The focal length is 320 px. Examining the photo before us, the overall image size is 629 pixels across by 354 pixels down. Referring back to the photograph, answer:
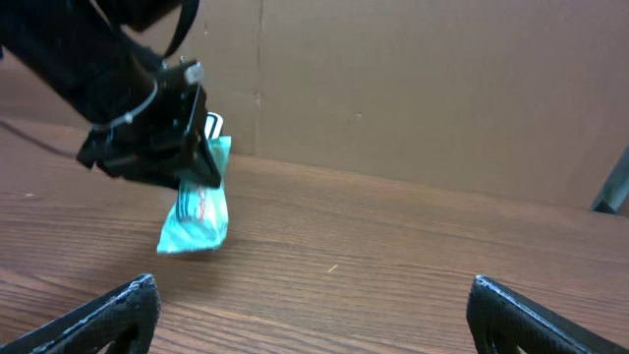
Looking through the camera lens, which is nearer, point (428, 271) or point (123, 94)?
point (123, 94)

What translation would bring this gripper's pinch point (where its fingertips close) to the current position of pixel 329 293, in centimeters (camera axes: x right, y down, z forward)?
(2.0, 9.1, 24.6)

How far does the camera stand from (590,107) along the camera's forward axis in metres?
0.543

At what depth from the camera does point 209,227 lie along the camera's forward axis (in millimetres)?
317

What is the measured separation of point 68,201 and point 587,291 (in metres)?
0.688

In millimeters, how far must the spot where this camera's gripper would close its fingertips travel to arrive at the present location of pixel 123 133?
204

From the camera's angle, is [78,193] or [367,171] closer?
[78,193]

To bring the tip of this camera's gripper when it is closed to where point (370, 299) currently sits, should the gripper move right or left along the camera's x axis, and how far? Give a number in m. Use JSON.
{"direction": "right", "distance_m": 0.063}

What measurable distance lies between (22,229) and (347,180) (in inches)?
18.51

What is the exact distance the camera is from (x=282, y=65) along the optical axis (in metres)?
0.574

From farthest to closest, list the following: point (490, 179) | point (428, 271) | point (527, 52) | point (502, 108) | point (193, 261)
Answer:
point (490, 179) > point (502, 108) > point (527, 52) > point (428, 271) > point (193, 261)

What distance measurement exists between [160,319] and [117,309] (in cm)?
25.0

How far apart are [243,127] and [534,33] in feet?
1.721

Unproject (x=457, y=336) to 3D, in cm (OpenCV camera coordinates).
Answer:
(14.3, 15.8, 31.0)

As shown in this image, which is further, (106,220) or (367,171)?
(367,171)

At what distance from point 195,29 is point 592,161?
0.761 meters

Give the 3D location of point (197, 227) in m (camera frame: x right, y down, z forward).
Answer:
(-0.113, 0.051, 0.315)

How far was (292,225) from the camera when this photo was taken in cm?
44.7

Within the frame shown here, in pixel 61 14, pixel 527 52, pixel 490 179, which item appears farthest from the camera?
pixel 490 179

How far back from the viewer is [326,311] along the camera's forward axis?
1.045ft

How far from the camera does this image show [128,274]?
32.8 cm

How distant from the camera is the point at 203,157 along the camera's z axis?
0.300 m

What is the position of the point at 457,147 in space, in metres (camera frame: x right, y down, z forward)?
(0.274, -0.052, 0.597)

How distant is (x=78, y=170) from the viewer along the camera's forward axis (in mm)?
508

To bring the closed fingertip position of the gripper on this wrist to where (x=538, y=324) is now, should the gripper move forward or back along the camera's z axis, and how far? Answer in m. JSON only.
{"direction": "back", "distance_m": 0.029}

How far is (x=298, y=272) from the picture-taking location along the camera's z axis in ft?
1.191

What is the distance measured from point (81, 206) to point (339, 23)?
47.7cm
